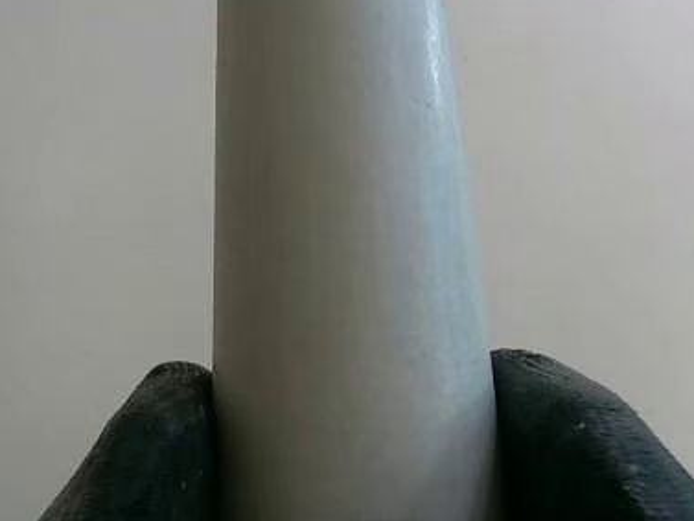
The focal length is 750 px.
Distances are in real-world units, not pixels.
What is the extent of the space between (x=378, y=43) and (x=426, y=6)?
1.1 cm

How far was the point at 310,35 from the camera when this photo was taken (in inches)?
3.50

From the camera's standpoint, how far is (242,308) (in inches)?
3.34

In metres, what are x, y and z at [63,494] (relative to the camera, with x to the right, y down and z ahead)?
(-0.027, 0.022, 0.069)

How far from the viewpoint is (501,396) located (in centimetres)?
8.5

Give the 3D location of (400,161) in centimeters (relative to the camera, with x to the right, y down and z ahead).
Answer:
(0.6, -1.1, 8.6)

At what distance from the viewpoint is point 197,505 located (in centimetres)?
7.5

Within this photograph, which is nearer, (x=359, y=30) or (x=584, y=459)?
(x=584, y=459)

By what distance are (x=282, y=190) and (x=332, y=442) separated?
2.8 cm

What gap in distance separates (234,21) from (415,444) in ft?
0.19

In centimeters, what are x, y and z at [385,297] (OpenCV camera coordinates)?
(0.4, 0.4, 8.1)

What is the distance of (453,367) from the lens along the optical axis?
0.08 meters

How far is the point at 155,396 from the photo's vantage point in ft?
0.27

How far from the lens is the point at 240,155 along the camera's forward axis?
90 millimetres

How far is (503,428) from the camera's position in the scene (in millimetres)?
83

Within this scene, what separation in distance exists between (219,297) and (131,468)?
0.03m

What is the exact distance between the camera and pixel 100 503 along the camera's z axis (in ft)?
0.21
